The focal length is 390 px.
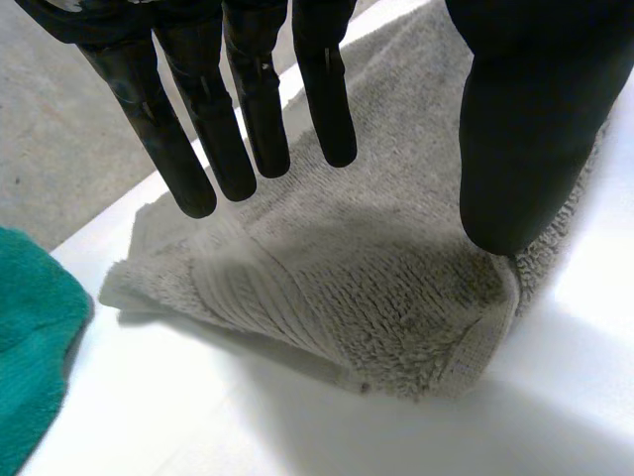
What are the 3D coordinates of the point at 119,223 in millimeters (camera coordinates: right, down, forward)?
(-242, -22, 471)

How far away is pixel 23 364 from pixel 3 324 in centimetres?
4.3

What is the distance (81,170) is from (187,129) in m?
0.174

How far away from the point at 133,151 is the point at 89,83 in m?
0.109

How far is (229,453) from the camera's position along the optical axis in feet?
0.458

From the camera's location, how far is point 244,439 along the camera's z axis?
0.142 m

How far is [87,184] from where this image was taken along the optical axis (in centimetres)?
58.5

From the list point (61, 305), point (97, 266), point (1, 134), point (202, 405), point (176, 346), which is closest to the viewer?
point (202, 405)

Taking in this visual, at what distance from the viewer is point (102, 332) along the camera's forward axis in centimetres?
25.3

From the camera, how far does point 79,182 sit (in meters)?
0.579

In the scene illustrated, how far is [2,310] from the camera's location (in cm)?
26.3

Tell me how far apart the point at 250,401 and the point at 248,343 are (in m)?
0.031

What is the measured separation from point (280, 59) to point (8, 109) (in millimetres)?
435

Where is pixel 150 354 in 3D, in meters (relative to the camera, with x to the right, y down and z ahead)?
(-0.090, 0.061, 0.207)

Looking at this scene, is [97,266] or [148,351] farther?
[97,266]

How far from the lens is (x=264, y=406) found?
0.150 m

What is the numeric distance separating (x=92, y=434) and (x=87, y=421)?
12 mm

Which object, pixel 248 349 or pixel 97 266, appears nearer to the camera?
pixel 248 349

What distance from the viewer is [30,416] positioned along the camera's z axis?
0.199 metres

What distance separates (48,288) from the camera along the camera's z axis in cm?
28.2

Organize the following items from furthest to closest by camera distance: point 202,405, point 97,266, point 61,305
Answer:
1. point 97,266
2. point 61,305
3. point 202,405

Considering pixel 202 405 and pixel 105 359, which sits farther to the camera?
pixel 105 359

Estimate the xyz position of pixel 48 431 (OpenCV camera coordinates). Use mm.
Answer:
(-139, 98, 199)
